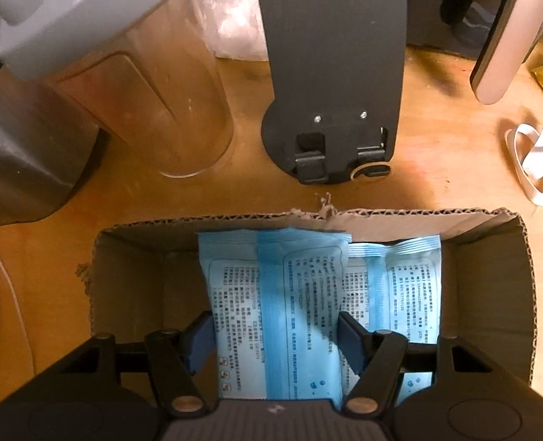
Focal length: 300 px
1. How far off is the surface at <232, 290> from the surface at <453, 354> in cm?
Around 9.7 cm.
2. How far apart, point to point, are the surface at <120, 250> and the surface at <473, 270> in cm?
Around 22.2 cm.
3. How far apart are the surface at <290, 375> and the surface at <182, 35> in real space, point to point in cm?
Around 15.7 cm.
4. please estimate depth for the surface at <453, 354>
(in cm)
Around 7.1 cm.
5. What depth would a depth sensor at the camera report for the surface at <232, 290> in cm?
Around 13.4 cm.
6. Tell which is farther away: the surface at <120, 250> or the surface at <182, 35>.
The surface at <120, 250>.
7. Is the gap between the camera and the surface at <473, 270> smaller than 39 cm?
Yes.
8. Is it the surface at <290, 375> or the surface at <467, 338> that's closer to the camera?
The surface at <290, 375>.
